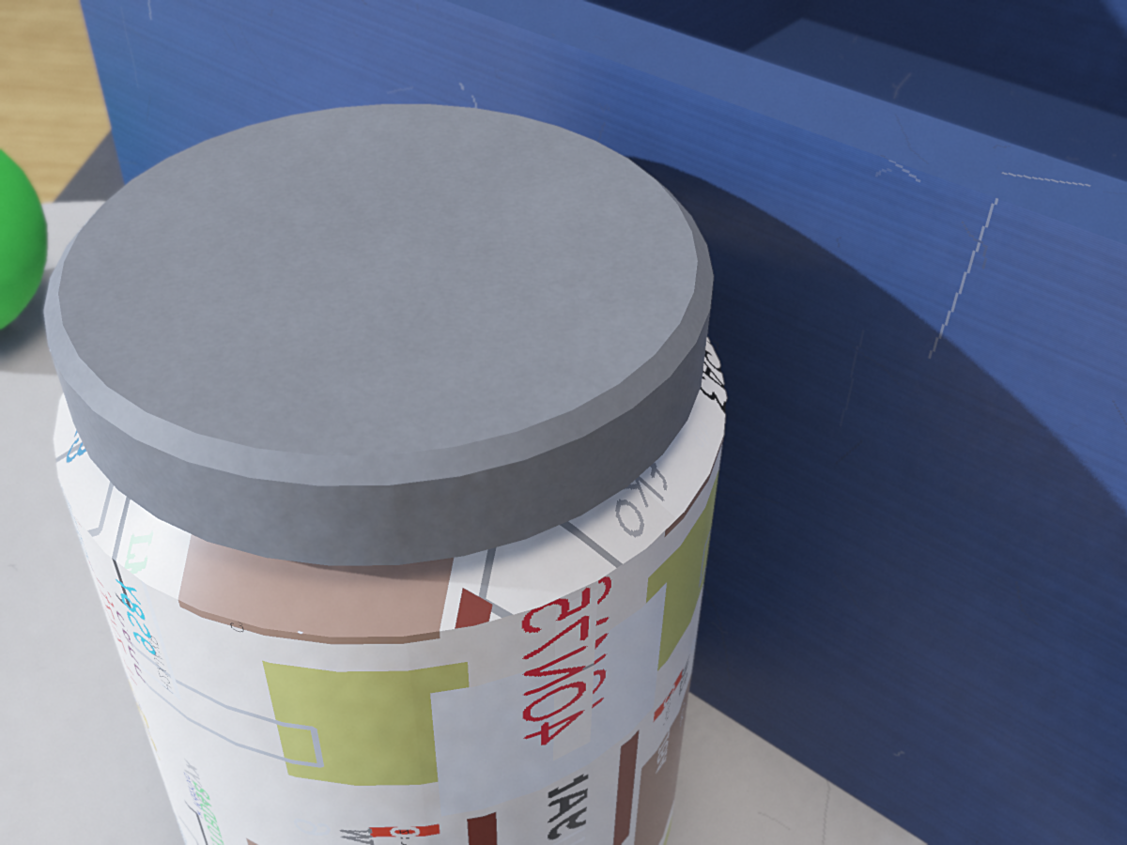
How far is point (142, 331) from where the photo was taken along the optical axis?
129 millimetres

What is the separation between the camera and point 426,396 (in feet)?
0.40

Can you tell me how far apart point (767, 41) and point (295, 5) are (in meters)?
0.28

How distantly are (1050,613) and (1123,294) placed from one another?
0.166 ft

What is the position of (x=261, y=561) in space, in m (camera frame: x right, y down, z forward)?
(-0.031, 0.014, 0.126)

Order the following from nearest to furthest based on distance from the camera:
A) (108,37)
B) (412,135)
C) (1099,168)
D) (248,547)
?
(248,547), (412,135), (108,37), (1099,168)

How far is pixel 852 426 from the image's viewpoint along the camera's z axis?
0.17 meters

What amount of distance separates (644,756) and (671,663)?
16 mm

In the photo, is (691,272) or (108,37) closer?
(691,272)

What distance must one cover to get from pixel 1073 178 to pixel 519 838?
10.5cm

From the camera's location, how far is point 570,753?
14.9 centimetres

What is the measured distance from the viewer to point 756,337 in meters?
0.18

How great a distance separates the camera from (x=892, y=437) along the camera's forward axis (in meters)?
0.17

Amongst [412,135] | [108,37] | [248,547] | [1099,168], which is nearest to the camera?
[248,547]

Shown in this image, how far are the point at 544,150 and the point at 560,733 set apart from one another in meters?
0.07

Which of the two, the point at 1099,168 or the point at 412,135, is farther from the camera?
the point at 1099,168

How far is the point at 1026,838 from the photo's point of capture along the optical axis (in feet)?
0.64

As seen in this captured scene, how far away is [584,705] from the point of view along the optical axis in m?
0.14

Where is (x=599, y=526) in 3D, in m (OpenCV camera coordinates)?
(0.004, 0.011, 0.132)

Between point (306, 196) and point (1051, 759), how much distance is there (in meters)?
0.13

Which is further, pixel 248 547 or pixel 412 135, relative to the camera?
pixel 412 135

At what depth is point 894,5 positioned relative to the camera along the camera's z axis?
0.45m

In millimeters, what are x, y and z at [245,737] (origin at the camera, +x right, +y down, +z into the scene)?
(-36, 36, 140)
